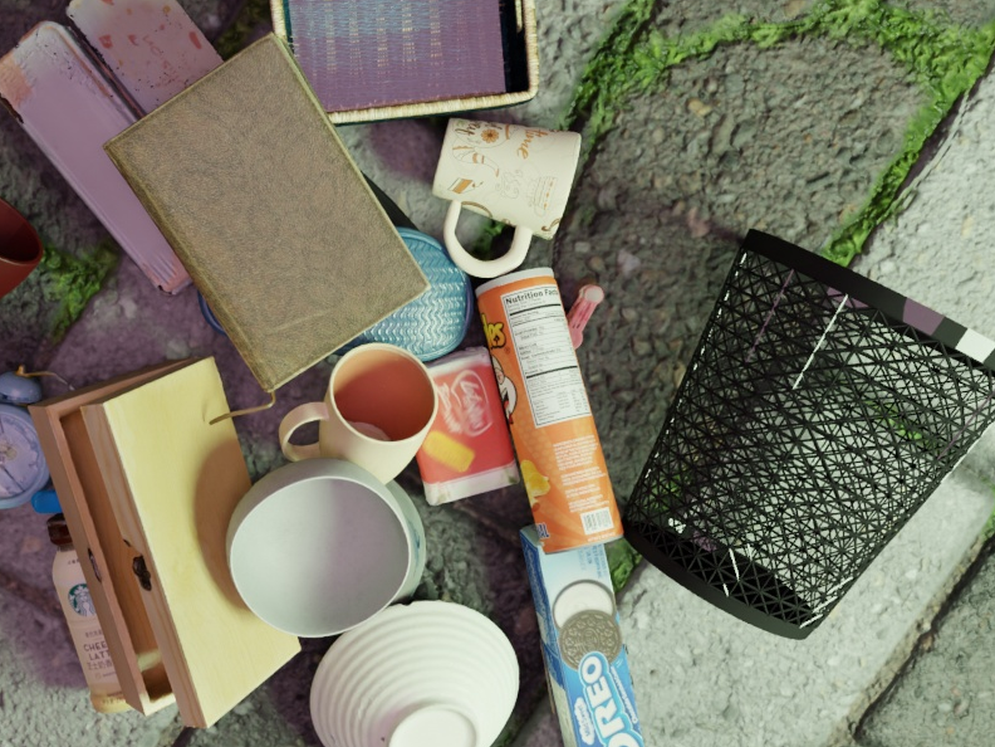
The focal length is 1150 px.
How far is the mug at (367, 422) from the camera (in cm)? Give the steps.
Edge pixels: (399, 347), (291, 461)
Real span across the view ≈ 11.9 cm
Span in pixels = √((399 - 291)² + (461 - 347)²) = 157 px
Depth = focal length · real span / span in pixels = 1150 · 11.9 / 157 = 87.2 cm
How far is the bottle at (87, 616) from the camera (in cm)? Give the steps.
Edge pixels: (46, 521), (113, 712)
Real span across the view ≈ 16.2 cm
Span in pixels = √((113 - 46)² + (712 - 521)²) = 202 px
Depth = focal length · real span / span in pixels = 1150 · 16.2 / 202 = 92.2 cm
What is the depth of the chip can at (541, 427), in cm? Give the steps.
Edge pixels: (512, 271), (585, 547)
Real span across the view ≈ 21.8 cm
Span in pixels = √((585 - 512)² + (547 - 271)²) = 285 px
Depth = focal length · real span / span in pixels = 1150 · 21.8 / 285 = 88.0 cm
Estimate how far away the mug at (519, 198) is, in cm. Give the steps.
Edge pixels: (491, 121), (491, 279)
Real span across the view ≈ 11.9 cm
Span in pixels = 279 - 121 = 158 px
Depth = focal length · real span / span in pixels = 1150 · 11.9 / 158 = 86.6 cm
